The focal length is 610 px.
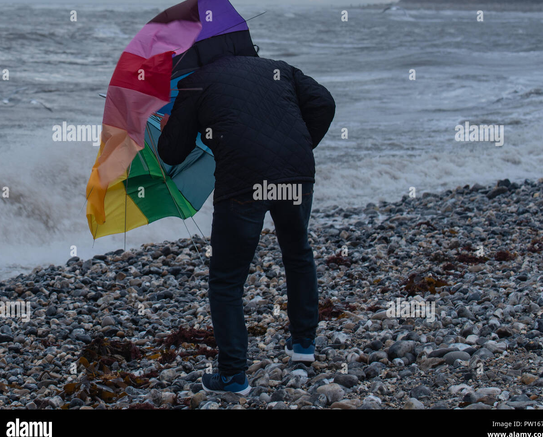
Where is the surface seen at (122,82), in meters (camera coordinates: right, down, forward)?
(-0.93, -0.85, 3.86)

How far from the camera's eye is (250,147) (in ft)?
11.7

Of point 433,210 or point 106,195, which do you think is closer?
point 106,195

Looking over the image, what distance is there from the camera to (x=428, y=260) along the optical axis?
6.90 metres

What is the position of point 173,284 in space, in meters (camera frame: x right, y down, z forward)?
(-1.08, 0.73, 6.75)

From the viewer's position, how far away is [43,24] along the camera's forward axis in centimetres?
3633

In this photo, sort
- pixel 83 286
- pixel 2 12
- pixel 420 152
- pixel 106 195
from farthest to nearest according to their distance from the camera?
1. pixel 2 12
2. pixel 420 152
3. pixel 83 286
4. pixel 106 195

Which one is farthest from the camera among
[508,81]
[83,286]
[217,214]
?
[508,81]

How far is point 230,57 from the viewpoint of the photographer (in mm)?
3835

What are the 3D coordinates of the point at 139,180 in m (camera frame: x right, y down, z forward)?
(-0.98, -0.29, 4.57)

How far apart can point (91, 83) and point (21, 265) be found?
15150mm

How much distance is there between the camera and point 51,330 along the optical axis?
5.49 metres

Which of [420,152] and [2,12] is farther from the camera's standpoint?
[2,12]

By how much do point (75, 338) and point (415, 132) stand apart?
45.6 ft

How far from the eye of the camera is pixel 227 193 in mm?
3595

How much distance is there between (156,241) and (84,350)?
4.69 metres

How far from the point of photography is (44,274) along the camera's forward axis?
24.1 ft

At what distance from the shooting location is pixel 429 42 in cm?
4172

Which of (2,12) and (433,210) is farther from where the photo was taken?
(2,12)

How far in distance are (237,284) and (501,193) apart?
7.37 m

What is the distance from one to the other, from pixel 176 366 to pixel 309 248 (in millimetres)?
1398

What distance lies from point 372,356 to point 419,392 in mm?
631

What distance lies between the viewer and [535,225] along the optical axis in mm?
7887
